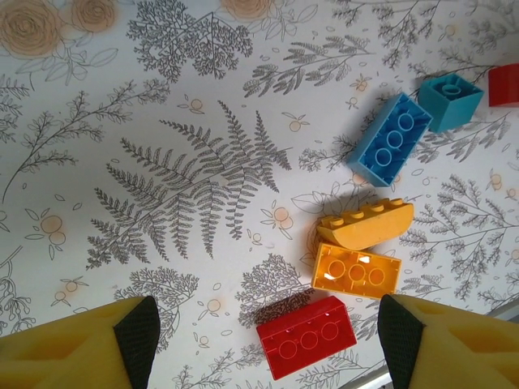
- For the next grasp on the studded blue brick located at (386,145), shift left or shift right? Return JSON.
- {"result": "right"}
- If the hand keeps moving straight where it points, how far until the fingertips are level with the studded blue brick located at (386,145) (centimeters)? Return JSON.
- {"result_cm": 15.4}
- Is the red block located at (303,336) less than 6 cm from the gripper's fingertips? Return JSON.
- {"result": false}
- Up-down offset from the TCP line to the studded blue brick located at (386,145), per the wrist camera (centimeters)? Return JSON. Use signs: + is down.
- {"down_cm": -0.4}
